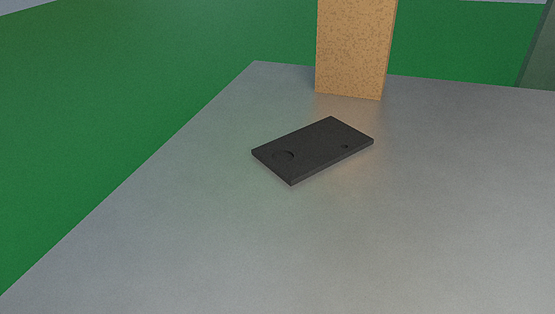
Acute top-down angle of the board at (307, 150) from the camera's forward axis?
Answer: Approximately 55 deg.
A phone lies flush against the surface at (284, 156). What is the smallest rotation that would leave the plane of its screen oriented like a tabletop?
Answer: Approximately 0 deg.
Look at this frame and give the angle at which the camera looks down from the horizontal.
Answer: Approximately 36 deg.
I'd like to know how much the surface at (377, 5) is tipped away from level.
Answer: Approximately 90 deg.
